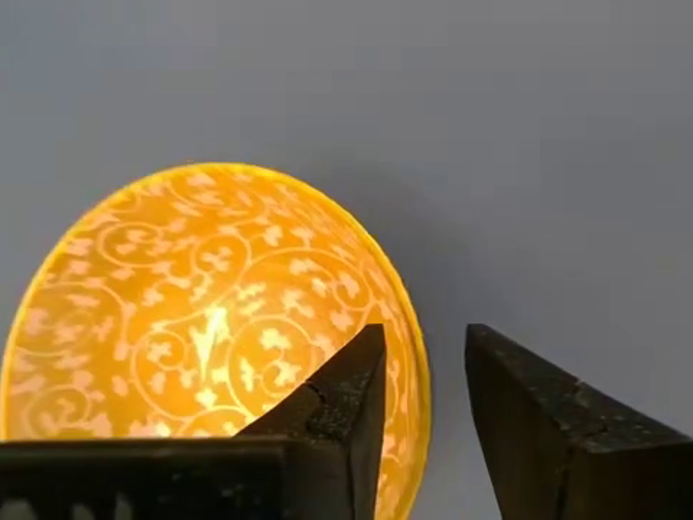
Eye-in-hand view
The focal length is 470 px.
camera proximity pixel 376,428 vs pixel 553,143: Pixel 376,428
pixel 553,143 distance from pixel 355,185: 0.07 meters
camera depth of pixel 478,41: 0.17 meters
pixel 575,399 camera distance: 0.07 meters
